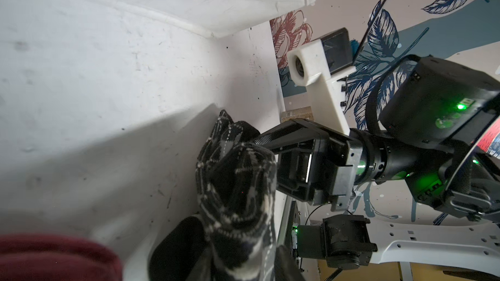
The horizontal offset in the image from the tool tip to the fabric near (x=48, y=275) is 6 cm to the left.
